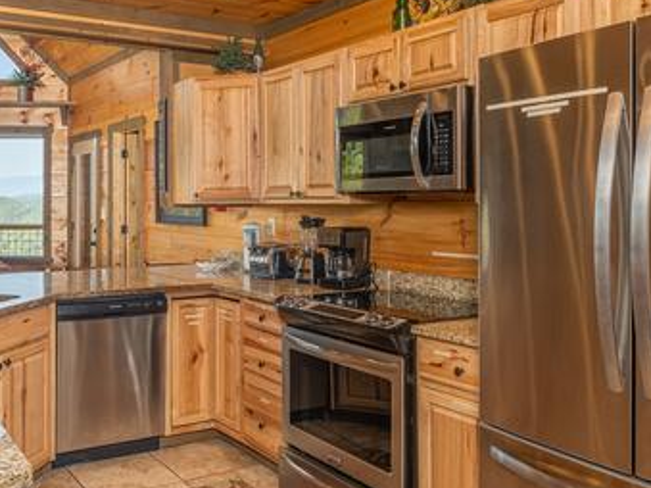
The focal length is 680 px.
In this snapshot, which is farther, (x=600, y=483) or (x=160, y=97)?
(x=160, y=97)

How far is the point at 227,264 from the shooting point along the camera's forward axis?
180 inches

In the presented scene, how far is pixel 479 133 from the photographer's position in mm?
2230

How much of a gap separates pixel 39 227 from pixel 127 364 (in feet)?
17.0

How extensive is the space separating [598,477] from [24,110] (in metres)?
7.65

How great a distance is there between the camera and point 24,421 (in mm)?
3083

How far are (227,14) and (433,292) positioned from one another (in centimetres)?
249

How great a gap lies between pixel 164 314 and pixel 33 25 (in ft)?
7.02

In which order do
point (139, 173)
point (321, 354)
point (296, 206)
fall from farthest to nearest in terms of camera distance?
point (139, 173)
point (296, 206)
point (321, 354)

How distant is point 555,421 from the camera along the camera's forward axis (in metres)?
2.02

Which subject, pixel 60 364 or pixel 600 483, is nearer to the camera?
pixel 600 483

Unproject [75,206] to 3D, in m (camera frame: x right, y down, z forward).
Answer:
(-3.03, -0.45, 7.82)

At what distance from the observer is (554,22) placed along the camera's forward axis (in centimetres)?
259

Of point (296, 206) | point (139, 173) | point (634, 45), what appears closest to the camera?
point (634, 45)

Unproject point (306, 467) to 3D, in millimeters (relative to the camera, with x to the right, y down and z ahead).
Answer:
(-113, 999, 3146)

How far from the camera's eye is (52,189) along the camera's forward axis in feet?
26.1

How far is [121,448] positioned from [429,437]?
1877 mm

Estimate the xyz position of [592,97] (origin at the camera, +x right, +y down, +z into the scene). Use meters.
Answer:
(0.67, -0.39, 1.90)

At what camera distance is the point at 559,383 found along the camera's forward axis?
2001 mm

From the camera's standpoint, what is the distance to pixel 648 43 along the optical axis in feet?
5.84

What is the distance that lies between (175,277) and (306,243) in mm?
830

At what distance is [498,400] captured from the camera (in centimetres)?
218

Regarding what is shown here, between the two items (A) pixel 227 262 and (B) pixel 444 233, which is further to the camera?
(A) pixel 227 262
